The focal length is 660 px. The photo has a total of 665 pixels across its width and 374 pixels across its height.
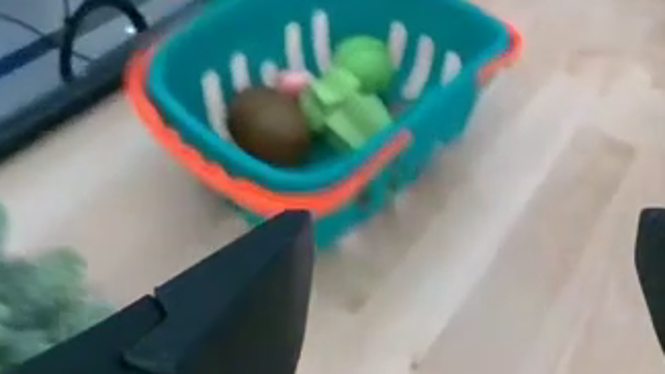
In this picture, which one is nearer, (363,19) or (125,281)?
(125,281)

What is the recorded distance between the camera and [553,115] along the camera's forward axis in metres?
0.516

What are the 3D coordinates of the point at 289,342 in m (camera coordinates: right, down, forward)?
(-0.006, 0.022, 0.098)

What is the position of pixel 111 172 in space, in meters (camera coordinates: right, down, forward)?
(-0.146, -0.011, 0.468)

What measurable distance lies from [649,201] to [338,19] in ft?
0.888

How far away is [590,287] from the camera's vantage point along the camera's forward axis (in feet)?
1.356

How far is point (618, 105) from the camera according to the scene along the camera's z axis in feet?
1.726

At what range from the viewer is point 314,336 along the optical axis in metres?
0.392

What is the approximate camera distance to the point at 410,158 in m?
0.407

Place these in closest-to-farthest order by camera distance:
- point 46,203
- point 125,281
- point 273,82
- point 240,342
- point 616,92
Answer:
point 240,342
point 125,281
point 46,203
point 273,82
point 616,92

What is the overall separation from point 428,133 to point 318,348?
0.464 feet

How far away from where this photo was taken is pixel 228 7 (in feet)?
1.407

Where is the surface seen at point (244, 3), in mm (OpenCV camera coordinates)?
(-57, -122, 439)

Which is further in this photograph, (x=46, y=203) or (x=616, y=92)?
(x=616, y=92)

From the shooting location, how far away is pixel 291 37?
49.2cm

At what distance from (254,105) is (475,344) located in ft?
0.674

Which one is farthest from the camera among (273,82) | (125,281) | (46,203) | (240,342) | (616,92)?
(616,92)

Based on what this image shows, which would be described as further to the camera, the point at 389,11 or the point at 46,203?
the point at 389,11

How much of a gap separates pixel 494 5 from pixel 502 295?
32.3cm

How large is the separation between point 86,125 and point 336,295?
225 mm

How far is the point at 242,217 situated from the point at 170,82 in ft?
0.317

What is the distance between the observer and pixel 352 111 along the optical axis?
1.495ft

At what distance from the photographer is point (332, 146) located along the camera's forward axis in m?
0.469
